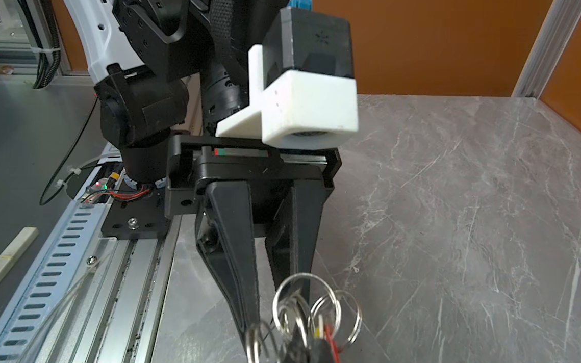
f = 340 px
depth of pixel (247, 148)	193 millimeters
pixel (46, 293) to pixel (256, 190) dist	280 millimeters
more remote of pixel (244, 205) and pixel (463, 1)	pixel (463, 1)
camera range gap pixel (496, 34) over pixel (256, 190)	504 millimeters
